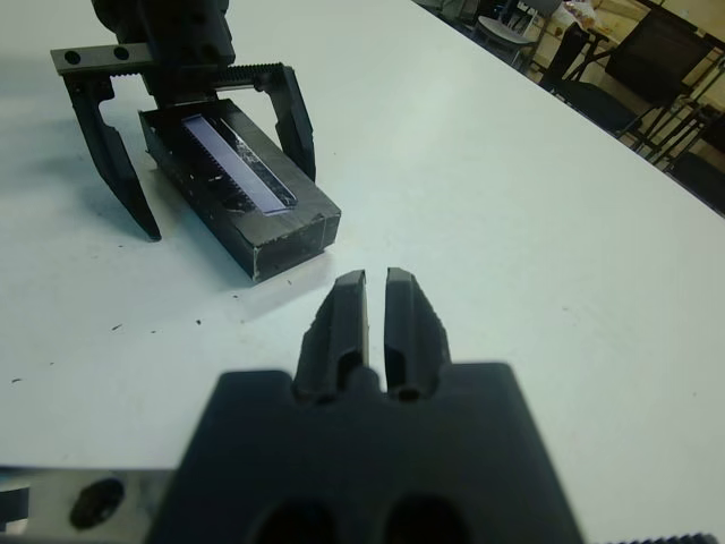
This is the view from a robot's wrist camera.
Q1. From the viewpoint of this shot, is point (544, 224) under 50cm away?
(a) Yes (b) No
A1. (a)

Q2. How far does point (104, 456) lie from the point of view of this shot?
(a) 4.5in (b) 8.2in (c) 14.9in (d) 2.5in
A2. (a)

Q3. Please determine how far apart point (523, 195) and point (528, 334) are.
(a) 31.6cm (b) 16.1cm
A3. (b)

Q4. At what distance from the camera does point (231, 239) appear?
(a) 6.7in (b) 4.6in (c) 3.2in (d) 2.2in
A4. (a)

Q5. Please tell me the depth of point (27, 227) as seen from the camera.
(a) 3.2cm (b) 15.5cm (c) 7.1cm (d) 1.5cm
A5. (b)

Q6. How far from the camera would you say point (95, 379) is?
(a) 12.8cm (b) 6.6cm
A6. (a)

